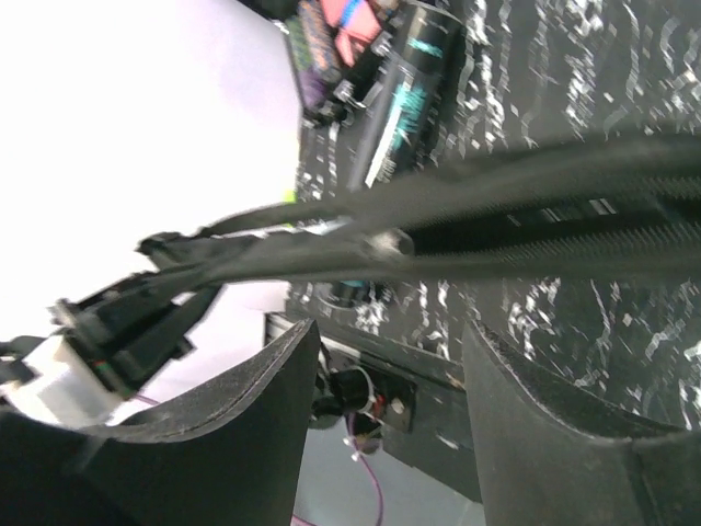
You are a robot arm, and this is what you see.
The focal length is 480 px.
In this photo, of the point at x=435, y=473 and the point at x=544, y=343, the more distant one is the point at x=435, y=473.
Of the point at x=434, y=315 and the point at x=76, y=354, the one nearer the lens is the point at x=76, y=354.
Measured from the camera, the point at x=559, y=399 is 8.1 centimeters away.
Seen from the camera, the point at x=245, y=484 lies at a depth of 7.8 centimeters.
Seen from the camera, the point at x=392, y=503 lies at a depth of 65.0 centimeters.
The vector from the point at x=435, y=473 to the point at x=559, y=399 has a length of 56.1 centimeters.
